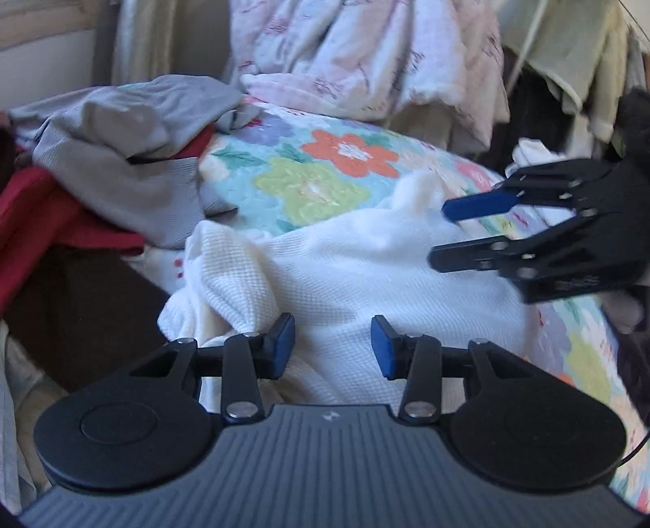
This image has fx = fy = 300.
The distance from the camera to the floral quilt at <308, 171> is 41.2 centimeters.
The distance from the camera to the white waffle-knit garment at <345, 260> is 17.9 centimeters.
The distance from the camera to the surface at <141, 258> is 20.0 centimeters.
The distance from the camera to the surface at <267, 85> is 59.3 centimeters.
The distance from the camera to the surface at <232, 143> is 40.4 centimeters.
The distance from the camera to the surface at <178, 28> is 80.6 centimeters.
